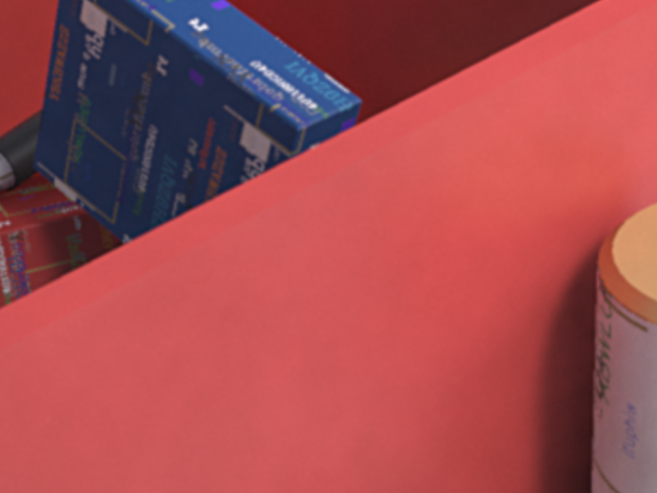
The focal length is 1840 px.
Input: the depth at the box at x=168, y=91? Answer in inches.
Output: 20.7
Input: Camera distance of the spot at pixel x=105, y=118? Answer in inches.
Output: 21.7
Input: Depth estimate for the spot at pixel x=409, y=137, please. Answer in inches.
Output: 18.3
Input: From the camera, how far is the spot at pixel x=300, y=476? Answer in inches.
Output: 19.0
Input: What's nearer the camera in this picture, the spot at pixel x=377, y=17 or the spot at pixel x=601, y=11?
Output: spot at pixel x=601, y=11
